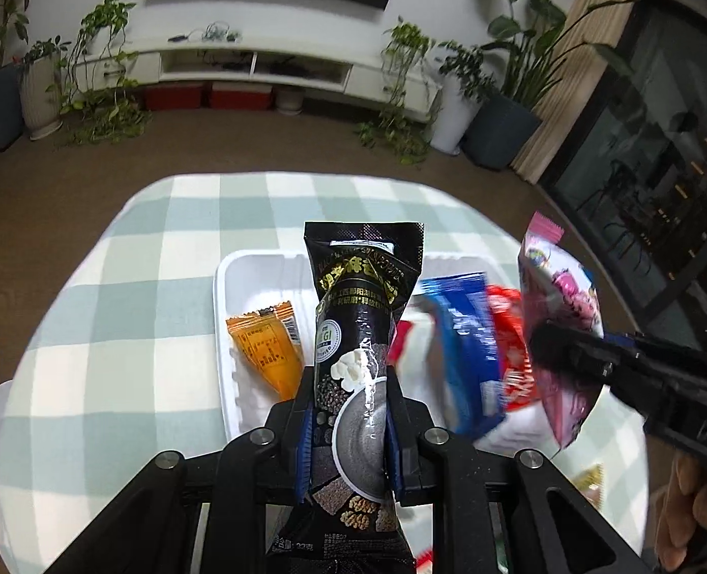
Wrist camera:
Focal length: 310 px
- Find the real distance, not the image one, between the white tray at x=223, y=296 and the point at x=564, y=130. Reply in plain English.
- That's roughly 259.6 cm.
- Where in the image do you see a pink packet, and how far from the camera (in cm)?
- x=554, y=297, 12.9 cm
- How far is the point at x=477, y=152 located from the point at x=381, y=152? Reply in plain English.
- Best guess: 78.4 cm.
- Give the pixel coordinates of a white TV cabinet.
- x=256, y=58
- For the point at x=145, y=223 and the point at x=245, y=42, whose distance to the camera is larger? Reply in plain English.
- That would be the point at x=245, y=42.
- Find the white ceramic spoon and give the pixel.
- I can't find the white ceramic spoon in this picture.
